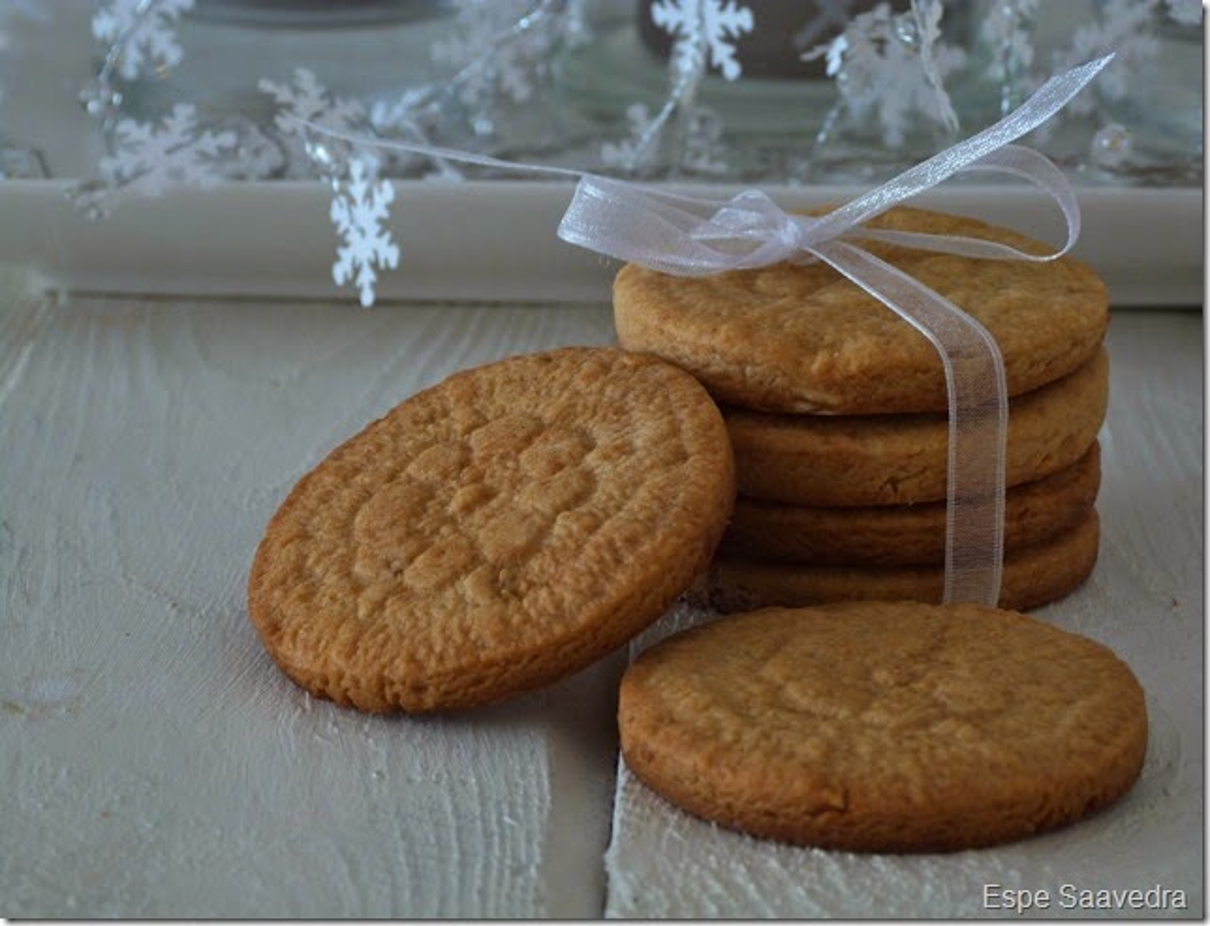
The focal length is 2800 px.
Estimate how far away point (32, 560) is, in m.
0.458
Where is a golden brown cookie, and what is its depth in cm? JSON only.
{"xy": [885, 725], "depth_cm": 38.5}
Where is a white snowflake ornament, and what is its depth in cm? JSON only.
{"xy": [363, 230], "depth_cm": 54.2}
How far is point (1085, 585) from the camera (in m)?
0.451
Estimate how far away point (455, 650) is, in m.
0.400
